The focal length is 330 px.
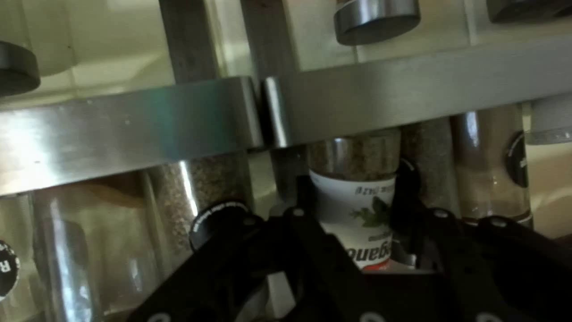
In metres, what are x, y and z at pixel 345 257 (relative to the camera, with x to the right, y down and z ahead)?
(0.016, 0.027, 0.093)

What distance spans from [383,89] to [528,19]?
0.520ft

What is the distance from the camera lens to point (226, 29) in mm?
194

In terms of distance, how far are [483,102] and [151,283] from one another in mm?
153

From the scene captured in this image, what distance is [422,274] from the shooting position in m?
0.10

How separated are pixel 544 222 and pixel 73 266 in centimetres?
28.6

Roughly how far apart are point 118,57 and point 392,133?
15.3 cm

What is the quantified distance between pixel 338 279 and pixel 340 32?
5.35 inches

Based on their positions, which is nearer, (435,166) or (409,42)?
(435,166)

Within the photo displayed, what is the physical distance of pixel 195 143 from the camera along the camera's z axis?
10.7 centimetres

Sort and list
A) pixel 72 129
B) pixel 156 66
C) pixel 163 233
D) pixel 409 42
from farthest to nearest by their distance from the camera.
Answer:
pixel 409 42 → pixel 156 66 → pixel 163 233 → pixel 72 129

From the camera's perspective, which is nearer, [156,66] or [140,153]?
[140,153]

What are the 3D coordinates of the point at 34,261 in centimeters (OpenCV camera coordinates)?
(-10.3, 4.0, 13.2)

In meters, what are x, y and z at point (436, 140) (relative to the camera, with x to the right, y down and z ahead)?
(0.074, -0.011, 0.165)

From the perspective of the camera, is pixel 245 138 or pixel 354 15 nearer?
pixel 245 138

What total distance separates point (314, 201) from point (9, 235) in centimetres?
12.6

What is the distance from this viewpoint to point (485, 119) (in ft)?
0.57

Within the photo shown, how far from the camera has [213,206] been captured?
133mm

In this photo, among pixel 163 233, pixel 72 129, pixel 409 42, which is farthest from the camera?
pixel 409 42

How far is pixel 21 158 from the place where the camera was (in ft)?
0.32

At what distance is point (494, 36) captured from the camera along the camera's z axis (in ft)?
0.73

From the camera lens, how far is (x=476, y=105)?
4.98 inches

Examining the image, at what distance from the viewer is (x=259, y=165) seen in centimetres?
19.6
